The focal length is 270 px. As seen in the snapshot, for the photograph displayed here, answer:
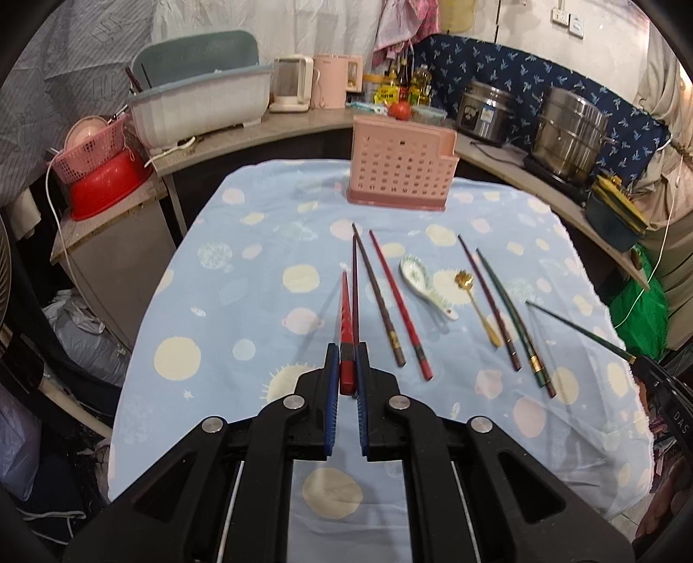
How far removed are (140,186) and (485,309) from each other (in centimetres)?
82.8

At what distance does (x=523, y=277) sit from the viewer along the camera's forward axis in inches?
14.11

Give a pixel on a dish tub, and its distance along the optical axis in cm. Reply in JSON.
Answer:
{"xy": [199, 104], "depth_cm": 47.5}

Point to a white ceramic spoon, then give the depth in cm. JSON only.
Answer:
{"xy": [422, 277], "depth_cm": 34.1}

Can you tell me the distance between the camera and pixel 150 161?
46.2 cm

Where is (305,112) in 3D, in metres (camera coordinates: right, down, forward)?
(-0.146, -0.594, 0.796)

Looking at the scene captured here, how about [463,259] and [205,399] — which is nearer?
[205,399]

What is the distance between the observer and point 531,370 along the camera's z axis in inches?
9.89

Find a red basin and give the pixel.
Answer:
[106,184]

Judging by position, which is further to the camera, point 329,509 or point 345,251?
point 345,251

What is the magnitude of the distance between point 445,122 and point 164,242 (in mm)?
1307

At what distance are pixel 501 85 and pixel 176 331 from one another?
152.9cm

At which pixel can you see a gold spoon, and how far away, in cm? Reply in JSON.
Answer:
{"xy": [474, 303], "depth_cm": 32.1}

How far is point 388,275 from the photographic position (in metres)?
0.340

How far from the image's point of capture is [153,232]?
0.538 m

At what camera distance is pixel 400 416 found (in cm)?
6.8

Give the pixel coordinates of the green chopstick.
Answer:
(584, 331)

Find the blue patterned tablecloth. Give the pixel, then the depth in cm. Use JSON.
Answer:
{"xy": [243, 329], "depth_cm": 27.0}

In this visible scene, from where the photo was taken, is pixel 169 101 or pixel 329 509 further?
pixel 169 101

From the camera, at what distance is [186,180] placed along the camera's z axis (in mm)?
528

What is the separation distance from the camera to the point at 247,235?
379mm

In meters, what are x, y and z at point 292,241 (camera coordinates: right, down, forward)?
(-0.078, -0.056, 0.372)

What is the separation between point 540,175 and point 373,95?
0.790 meters
